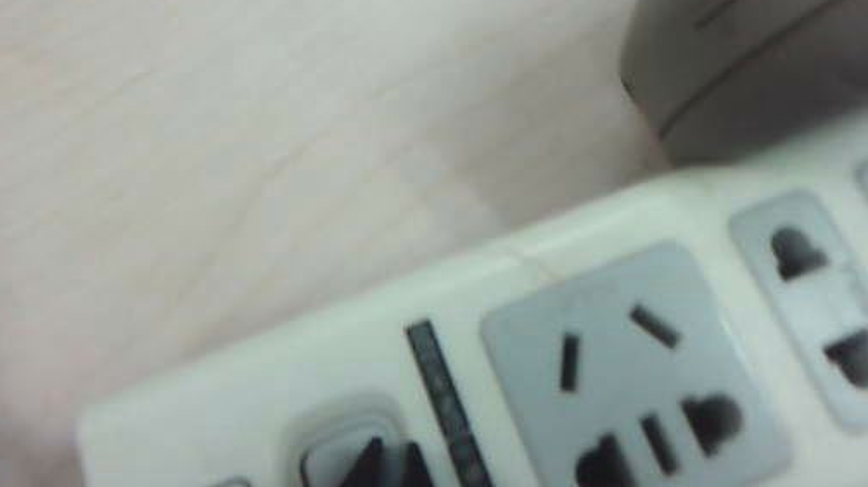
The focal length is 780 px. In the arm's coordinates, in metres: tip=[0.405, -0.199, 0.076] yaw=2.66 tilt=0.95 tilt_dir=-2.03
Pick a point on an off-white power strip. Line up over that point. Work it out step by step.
Off-white power strip: at (628, 316)
Where the gripper would land: (422, 477)
Gap right in the image: about 0.031 m
Gap up in the image: about 0.020 m
Image right, in the arm's axes = (cos(yaw), sin(yaw)) = (cos(2.66), sin(2.66)) = (-0.886, 0.463)
Image up, in the arm's axes = (-sin(yaw), cos(yaw)) = (-0.463, -0.886)
Move = gap right * image right + gap up * image up = 0.031 * (-0.886, 0.463) + 0.020 * (-0.463, -0.886) = (-0.037, -0.003) m
New position = tip + move = (0.405, -0.199) + (-0.037, -0.003) = (0.368, -0.202) m
Distance to move = sqrt((-0.037)^2 + (-0.003)^2) = 0.037 m
Lined up to begin with (within 0.02 m)? 0.037 >= 0.02, so no
